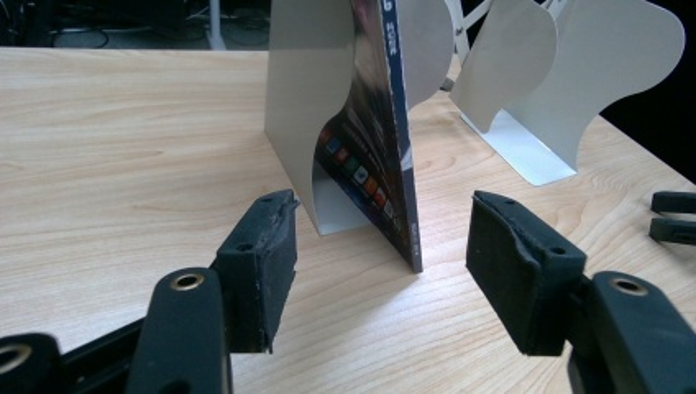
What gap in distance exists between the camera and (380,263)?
0.275m

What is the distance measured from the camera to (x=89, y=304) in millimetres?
207

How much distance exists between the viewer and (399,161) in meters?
0.184

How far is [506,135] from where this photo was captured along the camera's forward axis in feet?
1.481

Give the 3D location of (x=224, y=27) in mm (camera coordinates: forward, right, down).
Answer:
(1837, -644, -885)

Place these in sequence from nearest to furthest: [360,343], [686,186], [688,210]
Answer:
[360,343] < [688,210] < [686,186]

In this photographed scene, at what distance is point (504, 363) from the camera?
24.1 cm

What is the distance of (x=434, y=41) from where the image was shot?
268 mm

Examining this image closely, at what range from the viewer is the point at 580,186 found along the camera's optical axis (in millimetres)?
413

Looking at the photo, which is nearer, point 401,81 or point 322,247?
point 401,81

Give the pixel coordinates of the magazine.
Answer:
(381, 138)

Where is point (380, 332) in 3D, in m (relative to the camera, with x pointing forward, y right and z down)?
(0.237, 0.021, 0.090)

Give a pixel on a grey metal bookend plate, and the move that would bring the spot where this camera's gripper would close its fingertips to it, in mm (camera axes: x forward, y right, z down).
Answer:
[302,91], offset (132, -41, -81)

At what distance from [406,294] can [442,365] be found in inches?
2.05

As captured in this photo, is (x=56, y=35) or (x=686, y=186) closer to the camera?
(x=686, y=186)

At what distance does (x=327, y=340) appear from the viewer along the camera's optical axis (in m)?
0.225

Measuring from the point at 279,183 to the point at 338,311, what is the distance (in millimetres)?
124

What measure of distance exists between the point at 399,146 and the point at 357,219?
0.133m

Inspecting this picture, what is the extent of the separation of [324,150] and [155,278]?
180 millimetres
